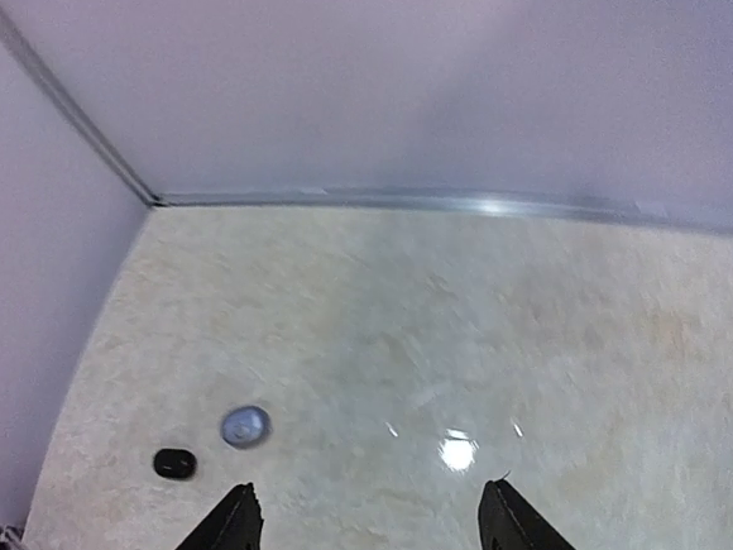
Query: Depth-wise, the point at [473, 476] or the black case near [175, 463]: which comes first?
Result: The point at [473, 476]
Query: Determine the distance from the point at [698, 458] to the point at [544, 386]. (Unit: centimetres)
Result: Roughly 20.2 centimetres
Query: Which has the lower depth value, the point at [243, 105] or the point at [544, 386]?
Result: The point at [544, 386]
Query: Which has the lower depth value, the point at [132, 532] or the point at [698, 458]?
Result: The point at [698, 458]
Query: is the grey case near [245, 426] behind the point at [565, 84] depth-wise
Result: Yes
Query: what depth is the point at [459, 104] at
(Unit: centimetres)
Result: Roughly 47.1 centimetres
